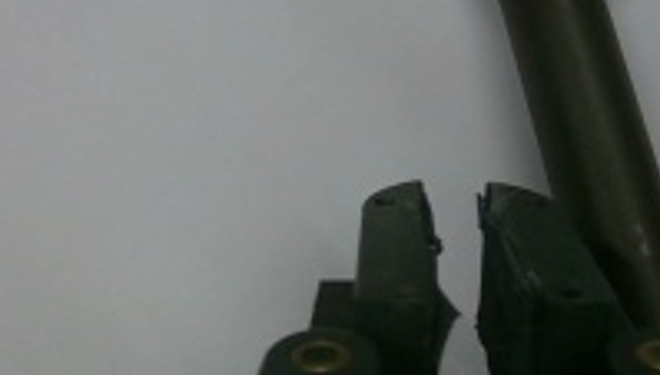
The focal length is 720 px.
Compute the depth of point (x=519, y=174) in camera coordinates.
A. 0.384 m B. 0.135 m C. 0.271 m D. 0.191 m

B

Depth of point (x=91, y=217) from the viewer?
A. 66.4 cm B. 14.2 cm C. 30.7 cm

B

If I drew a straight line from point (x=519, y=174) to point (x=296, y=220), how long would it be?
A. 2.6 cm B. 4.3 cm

B

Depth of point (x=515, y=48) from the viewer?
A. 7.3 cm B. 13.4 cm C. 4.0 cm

B

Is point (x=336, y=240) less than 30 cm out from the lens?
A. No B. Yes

B

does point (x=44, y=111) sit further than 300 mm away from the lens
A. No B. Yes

A

